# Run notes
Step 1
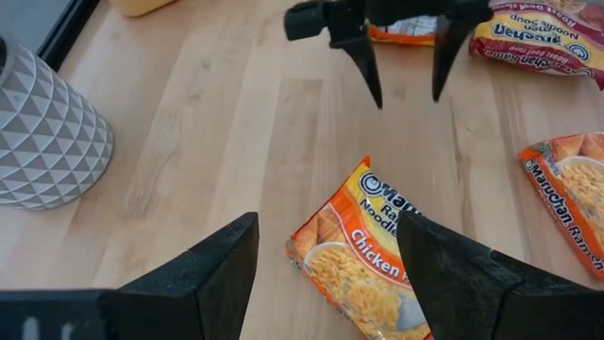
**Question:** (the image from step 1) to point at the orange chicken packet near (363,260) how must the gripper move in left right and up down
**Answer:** Right: 35 mm, down: 86 mm

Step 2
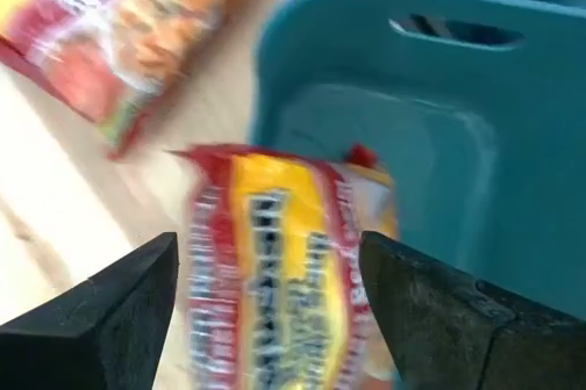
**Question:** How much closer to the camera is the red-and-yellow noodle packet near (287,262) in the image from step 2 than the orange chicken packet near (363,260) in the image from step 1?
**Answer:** 104 mm

